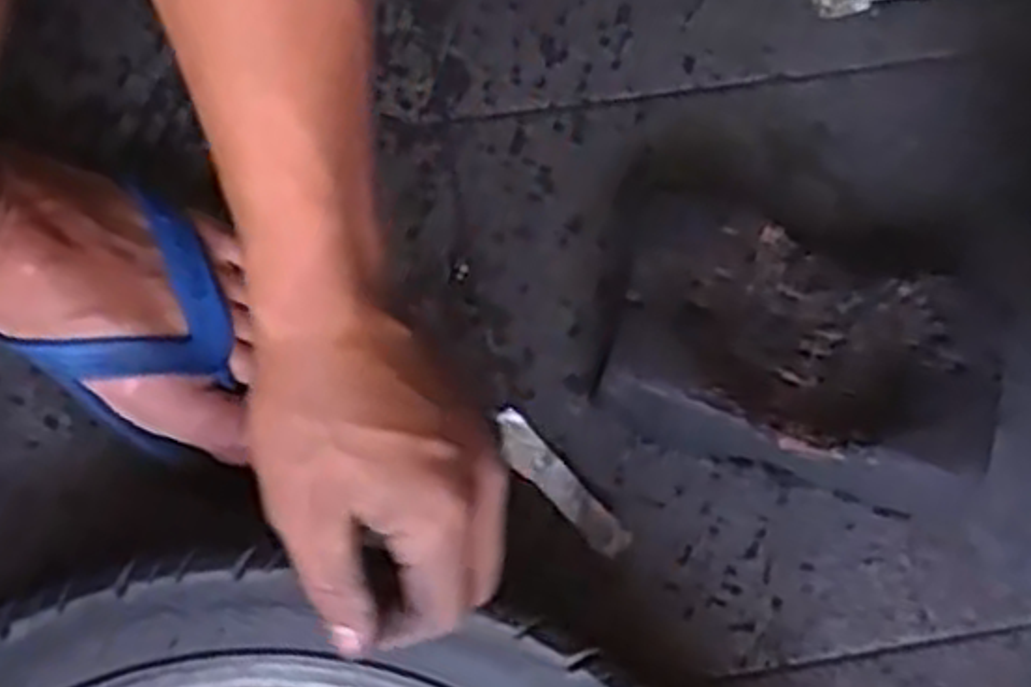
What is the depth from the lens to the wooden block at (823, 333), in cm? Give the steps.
Edges: (611, 291), (1000, 412)
Actual size across the view ≈ 18.9 cm
Apparent size = √((1000 − 611)² + (412 − 291)²) = 407 px
Focal length ≈ 1230 px
Distance from the camera = focal length × actual size ÷ apparent size = 1230 × 18.9 ÷ 407 = 57.1 cm
